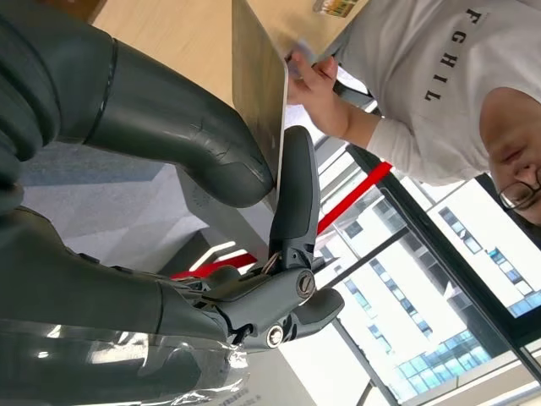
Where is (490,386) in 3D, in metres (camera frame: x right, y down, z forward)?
(2.218, 1.854, 3.567)

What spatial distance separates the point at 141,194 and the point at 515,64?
209.3 cm

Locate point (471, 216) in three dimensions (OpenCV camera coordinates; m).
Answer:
(2.014, 0.132, 3.599)

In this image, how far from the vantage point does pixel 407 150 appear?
850 mm

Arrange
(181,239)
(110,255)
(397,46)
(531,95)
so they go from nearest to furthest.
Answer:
(531,95), (397,46), (110,255), (181,239)

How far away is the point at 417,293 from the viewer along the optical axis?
393.6cm

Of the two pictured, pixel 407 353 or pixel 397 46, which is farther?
pixel 407 353

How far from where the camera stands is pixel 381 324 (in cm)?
411.1

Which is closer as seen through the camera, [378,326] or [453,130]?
[453,130]

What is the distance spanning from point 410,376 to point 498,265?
5.153 ft

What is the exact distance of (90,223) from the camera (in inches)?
87.26

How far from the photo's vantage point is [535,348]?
3.388 metres

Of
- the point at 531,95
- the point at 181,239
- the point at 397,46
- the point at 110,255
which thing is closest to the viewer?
the point at 531,95

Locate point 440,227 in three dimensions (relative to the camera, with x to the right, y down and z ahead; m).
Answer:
(1.755, 0.258, 3.707)

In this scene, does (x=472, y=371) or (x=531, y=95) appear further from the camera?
(x=472, y=371)

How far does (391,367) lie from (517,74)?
4.066 m

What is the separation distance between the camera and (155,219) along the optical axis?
275.0 centimetres

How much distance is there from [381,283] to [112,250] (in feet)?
9.436

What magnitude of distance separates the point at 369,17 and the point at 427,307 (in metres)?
3.708

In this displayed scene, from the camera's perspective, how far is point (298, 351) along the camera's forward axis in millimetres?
3374

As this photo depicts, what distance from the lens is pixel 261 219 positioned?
1520 millimetres

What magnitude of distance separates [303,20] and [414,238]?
3.792 metres

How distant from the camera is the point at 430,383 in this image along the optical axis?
3.873m
